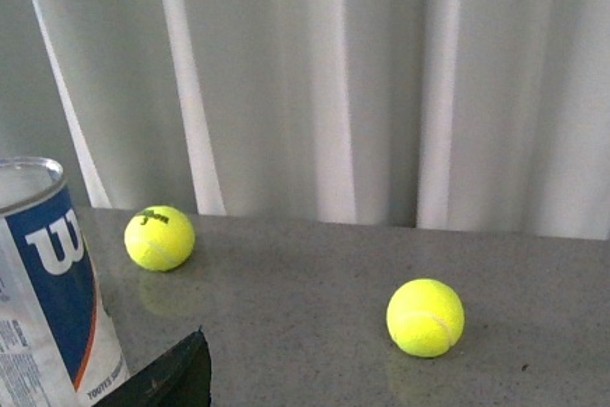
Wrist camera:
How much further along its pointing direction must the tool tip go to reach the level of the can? Approximately 159 millimetres.
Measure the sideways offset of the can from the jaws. Left 201 millimetres.
